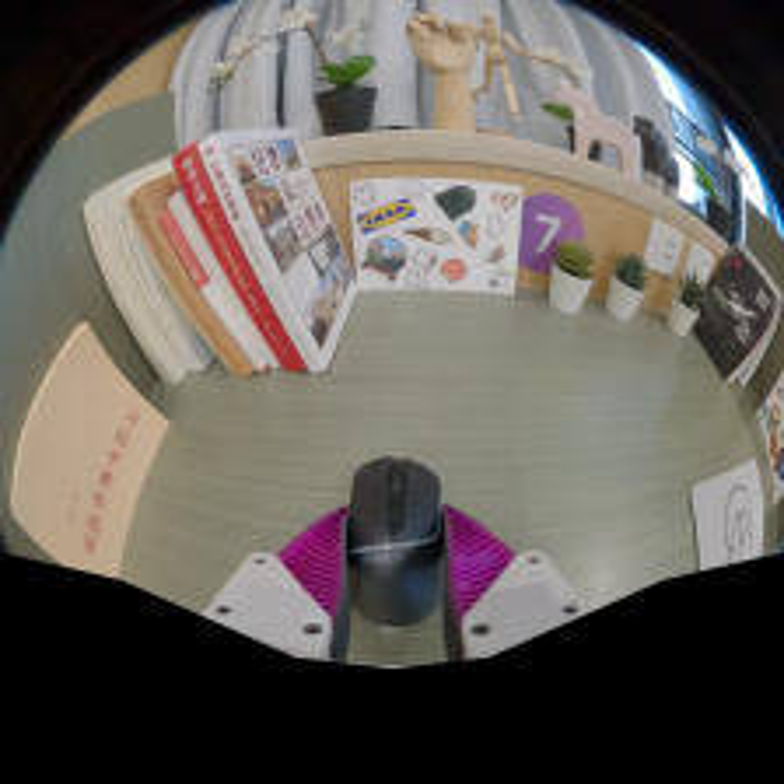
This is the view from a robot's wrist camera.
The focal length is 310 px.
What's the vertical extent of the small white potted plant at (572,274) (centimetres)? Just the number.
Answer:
8.7
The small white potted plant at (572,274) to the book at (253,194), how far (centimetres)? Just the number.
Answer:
35.9
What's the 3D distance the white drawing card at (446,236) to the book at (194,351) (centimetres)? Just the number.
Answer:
32.1
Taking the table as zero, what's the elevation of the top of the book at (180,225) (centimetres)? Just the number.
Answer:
18.6
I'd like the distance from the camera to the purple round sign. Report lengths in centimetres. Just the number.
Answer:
30.4
